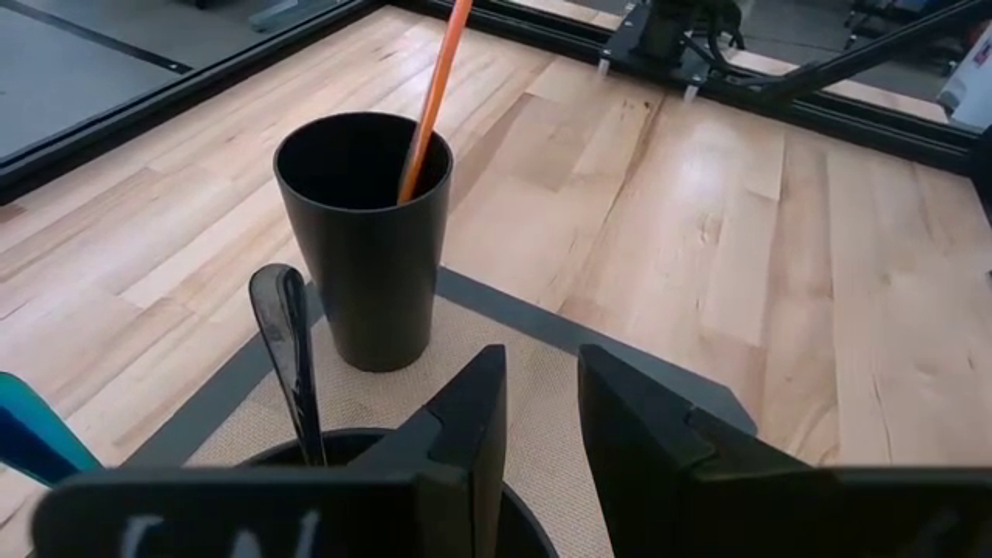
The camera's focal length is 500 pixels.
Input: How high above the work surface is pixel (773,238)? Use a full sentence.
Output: Pixel (773,238) is 0.0 inches above the work surface.
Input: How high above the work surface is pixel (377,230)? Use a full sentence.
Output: Measured up from the work surface, pixel (377,230) is at 4.7 inches.
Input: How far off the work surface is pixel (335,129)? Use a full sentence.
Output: Pixel (335,129) is 5.0 inches above the work surface.
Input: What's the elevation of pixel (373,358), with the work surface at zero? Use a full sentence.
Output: Relative to the work surface, the height of pixel (373,358) is 0.6 inches.
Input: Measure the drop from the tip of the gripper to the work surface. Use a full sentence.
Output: The tool tip's height over the work surface is 6.8 inches.
